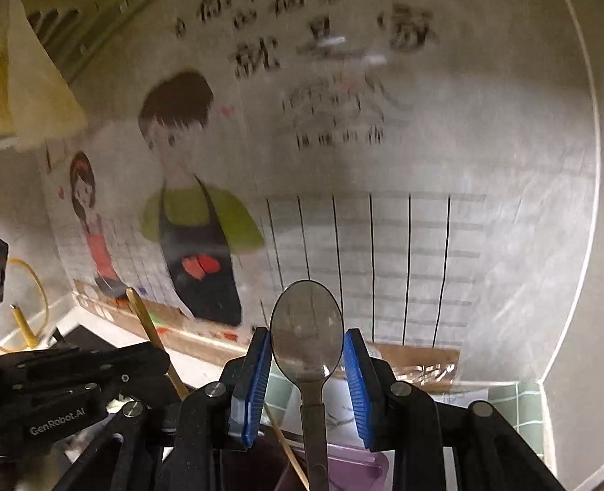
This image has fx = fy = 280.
Prompt: Is the separation between point (402, 414) and the camera under 20 centimetres? Return a boolean.
Response: True

Prompt: What distance separates the metal spoon at pixel (308, 332) from the camera?
Response: It's roughly 11.9 centimetres from the lens.

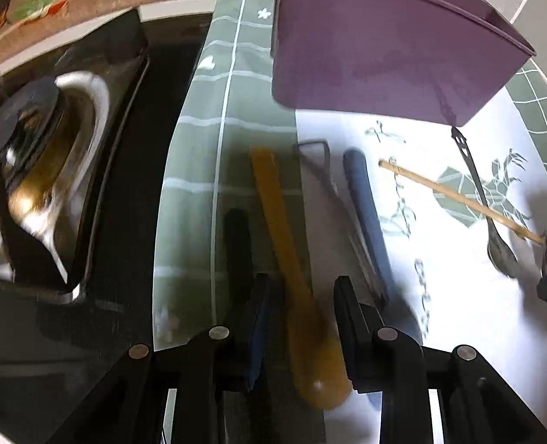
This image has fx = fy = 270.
Prompt: Is the separation between the cloth at pixel (195, 161) and the camera under 40 centimetres? Return a boolean.
Response: True

Prompt: What distance separates the purple holder at pixel (387, 56) from the camera?
Response: It's roughly 12.5 centimetres from the lens.

